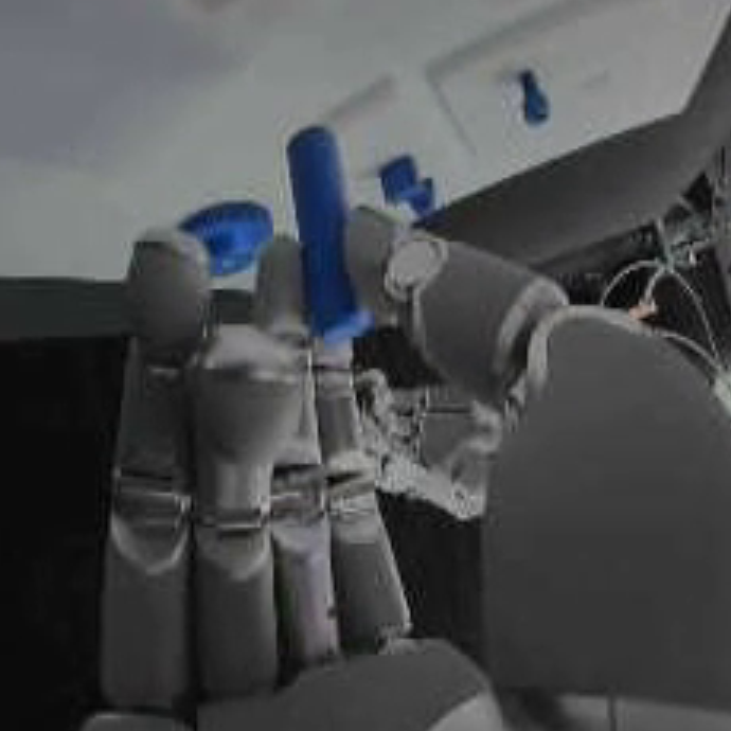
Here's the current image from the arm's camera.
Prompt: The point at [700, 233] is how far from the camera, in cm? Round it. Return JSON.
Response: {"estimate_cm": 98}

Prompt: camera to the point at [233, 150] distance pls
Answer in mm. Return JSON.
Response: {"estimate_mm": 192}

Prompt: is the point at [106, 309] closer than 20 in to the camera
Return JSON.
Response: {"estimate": true}

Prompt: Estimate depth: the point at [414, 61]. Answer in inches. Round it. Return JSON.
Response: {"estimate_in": 7}

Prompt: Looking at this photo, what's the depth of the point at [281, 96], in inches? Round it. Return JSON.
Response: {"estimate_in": 7}

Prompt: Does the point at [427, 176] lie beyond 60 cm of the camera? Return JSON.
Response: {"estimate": false}

